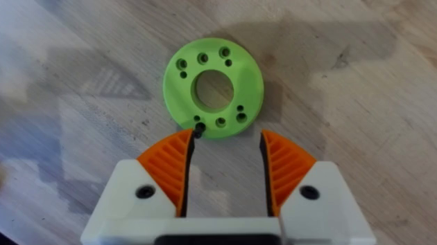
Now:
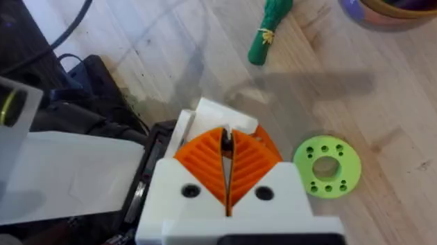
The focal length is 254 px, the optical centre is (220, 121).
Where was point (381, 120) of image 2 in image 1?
[257, 11]
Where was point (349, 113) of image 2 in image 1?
[208, 17]
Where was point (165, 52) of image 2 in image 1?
out of view
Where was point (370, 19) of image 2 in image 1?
out of view
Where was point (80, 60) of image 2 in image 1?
out of view
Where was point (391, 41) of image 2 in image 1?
out of view
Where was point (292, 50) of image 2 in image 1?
out of view
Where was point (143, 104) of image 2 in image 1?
out of view
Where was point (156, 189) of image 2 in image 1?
on the gripper
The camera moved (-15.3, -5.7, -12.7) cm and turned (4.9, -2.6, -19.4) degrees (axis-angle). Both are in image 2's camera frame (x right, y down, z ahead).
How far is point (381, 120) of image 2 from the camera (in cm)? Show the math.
In image 1: (257, 11)
Lens distortion: small
With the camera's turn undone = (257, 11) rotated by (-4.9, 2.6, 19.4) degrees = (298, 54)
Parallax in x = 298 − 381 = -83 px
Pixels from centre = 298 − 220 = 78 px
Depth = (focal length × move right − pixels from centre × move ahead) / parallax = (254 × (-15.3) − 78 × (-12.7)) / (-83) = (-3886.2 − (-990.6)) / (-83) = -2895.6 / (-83) = 34.9 cm
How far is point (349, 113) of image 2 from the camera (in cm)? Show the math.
In image 1: (208, 17)
Lens distortion: small
With the camera's turn undone = (208, 17) rotated by (-4.9, 2.6, 19.4) degrees = (250, 45)
Parallax in x = 250 − 349 = -99 px
Pixels from centre = 250 − 220 = 30 px
Depth = (focal length × move right − pixels from centre × move ahead) / parallax = (254 × (-15.3) − 30 × (-12.7)) / (-99) = (-3886.2 − (-381)) / (-99) = -3505.2 / (-99) = 35.4 cm
